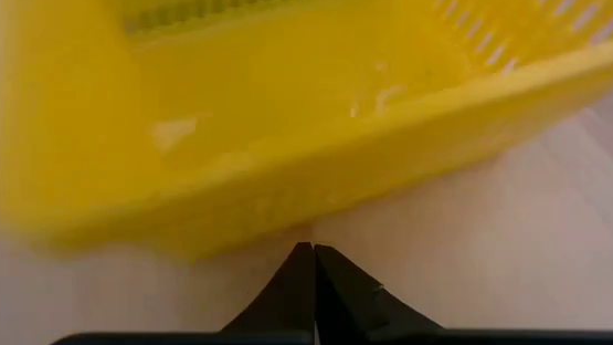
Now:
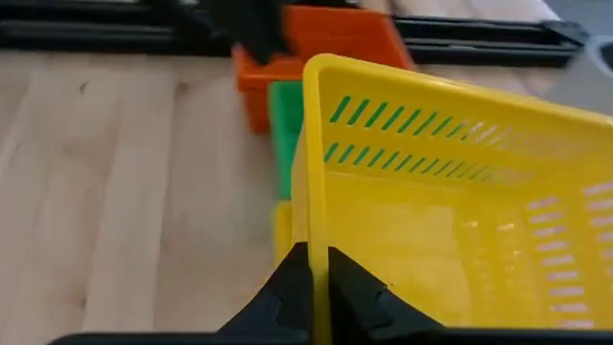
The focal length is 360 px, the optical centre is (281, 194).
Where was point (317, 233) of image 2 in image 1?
moved
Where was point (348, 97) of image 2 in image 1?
out of view
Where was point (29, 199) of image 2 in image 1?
out of view
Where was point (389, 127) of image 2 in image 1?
out of view
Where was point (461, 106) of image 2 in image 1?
out of view
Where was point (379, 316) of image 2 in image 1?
on the gripper
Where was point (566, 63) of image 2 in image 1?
out of view
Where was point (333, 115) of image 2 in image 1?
out of view
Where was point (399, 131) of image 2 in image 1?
out of view
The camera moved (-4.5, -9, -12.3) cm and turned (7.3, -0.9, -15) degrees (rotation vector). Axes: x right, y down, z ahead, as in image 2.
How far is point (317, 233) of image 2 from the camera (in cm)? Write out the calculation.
In image 1: it moved, so can't triangulate
Depth by eye: about 9.7 cm
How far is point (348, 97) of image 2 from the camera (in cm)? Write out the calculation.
In image 1: out of view, so can't triangulate
Depth by eye: about 14.6 cm
